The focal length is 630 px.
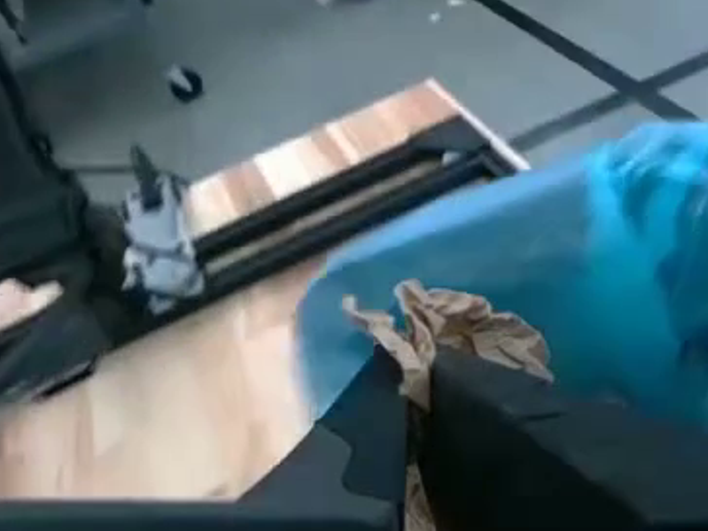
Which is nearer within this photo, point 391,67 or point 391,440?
point 391,440

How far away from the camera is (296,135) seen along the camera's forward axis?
210.5cm

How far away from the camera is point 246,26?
276.8cm

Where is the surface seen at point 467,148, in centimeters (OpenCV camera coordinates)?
(10.9, -11.2, 60.3)

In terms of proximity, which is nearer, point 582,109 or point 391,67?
point 582,109

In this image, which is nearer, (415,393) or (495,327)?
(415,393)

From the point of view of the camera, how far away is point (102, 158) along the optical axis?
2.264 m

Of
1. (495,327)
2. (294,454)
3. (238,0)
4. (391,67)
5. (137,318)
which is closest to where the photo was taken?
(294,454)

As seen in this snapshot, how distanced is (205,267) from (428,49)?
193.2cm

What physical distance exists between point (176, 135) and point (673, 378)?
7.281 ft

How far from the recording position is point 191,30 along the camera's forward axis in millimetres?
2860

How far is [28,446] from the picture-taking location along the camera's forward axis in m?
0.515

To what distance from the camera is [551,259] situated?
0.237 m

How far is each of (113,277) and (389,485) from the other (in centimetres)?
50.4

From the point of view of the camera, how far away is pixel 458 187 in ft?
1.962

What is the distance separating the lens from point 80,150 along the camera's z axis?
92.01 inches

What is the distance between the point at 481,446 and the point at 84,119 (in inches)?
107.45

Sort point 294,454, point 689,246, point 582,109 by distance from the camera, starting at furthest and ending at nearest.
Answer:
point 582,109 > point 689,246 > point 294,454

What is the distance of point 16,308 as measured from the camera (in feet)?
2.031

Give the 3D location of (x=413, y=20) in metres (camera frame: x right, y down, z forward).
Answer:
(0.233, -0.968, 2.480)

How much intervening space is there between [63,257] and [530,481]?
0.483m

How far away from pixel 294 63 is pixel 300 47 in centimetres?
12.1

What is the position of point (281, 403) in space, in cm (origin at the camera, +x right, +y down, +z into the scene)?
(-5.7, 10.7, 48.9)
